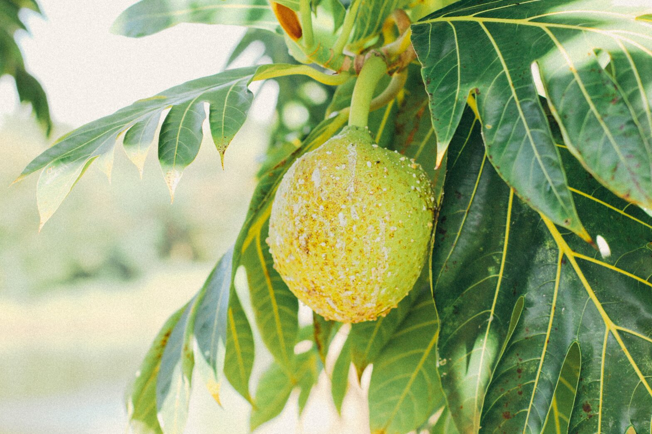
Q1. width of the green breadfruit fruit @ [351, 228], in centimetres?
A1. 12.1 centimetres.

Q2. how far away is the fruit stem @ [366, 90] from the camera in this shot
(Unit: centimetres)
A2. 57.3 centimetres.

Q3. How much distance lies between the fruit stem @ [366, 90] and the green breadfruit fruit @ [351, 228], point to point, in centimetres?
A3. 12.2 centimetres.

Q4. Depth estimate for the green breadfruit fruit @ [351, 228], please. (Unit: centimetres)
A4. 52.4 centimetres.

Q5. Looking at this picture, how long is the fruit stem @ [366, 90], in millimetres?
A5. 61 millimetres.

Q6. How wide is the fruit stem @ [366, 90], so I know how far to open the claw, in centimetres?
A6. 1.5 centimetres.

